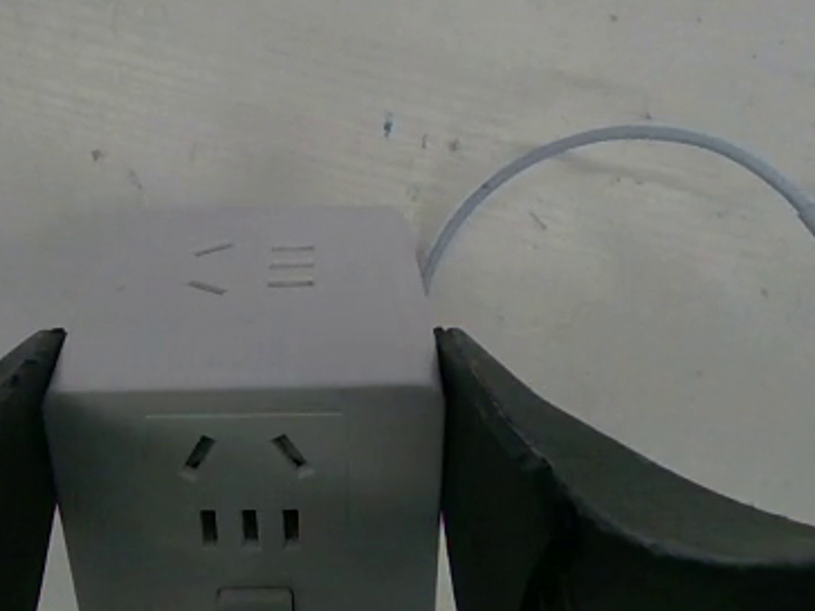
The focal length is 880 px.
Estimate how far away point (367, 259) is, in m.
0.152
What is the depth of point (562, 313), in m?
0.233
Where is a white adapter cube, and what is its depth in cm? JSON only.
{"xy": [248, 403], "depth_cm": 12.2}
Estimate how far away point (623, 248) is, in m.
0.233
